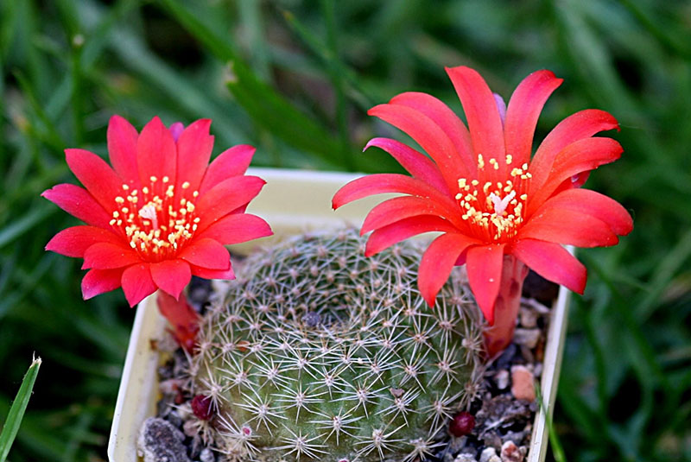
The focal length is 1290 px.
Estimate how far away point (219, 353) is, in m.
0.198
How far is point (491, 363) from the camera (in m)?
0.209
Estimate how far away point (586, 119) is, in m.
0.188
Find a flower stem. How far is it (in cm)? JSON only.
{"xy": [506, 306], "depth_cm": 20.0}
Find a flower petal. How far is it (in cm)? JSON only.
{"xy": [388, 186], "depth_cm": 18.5}
